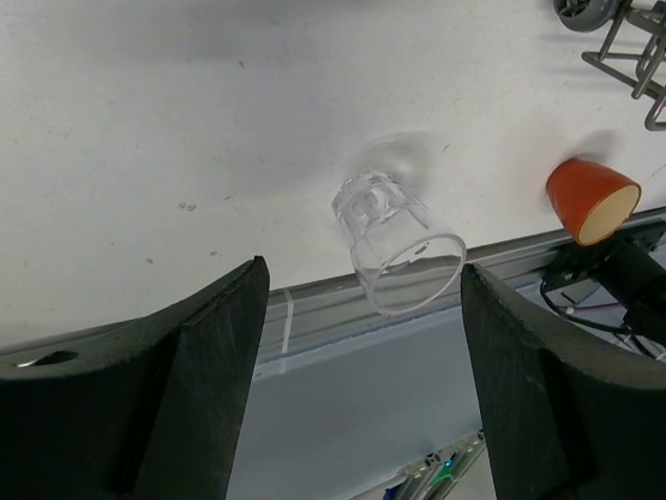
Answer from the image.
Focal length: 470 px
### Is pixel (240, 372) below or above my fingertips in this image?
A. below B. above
A.

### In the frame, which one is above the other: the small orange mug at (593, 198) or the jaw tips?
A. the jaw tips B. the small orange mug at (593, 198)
B.

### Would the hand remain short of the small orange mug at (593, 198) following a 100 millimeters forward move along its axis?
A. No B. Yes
B.

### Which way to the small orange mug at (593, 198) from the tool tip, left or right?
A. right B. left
A.

